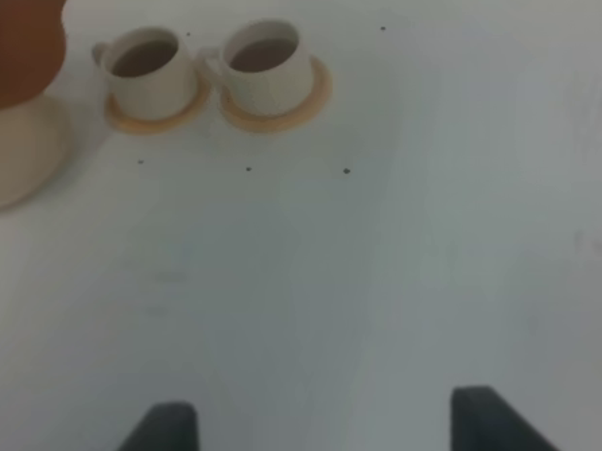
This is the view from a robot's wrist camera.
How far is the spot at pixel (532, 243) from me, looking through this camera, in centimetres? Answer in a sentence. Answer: Measured from the camera, the spot at pixel (532, 243) is 38.7 centimetres away.
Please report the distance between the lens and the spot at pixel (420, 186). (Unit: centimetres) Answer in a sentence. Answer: From the lens, the spot at pixel (420, 186) is about 42.5 centimetres away.
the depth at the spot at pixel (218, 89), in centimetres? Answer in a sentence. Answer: From the lens, the spot at pixel (218, 89) is about 50.6 centimetres away.
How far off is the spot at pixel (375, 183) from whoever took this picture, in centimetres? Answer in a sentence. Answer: Seen from the camera, the spot at pixel (375, 183) lies at a depth of 43.3 centimetres.
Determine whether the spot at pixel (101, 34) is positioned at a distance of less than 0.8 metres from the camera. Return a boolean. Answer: True
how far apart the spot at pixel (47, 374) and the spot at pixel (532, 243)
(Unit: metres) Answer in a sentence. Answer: The spot at pixel (47, 374) and the spot at pixel (532, 243) sit about 0.242 metres from each other.
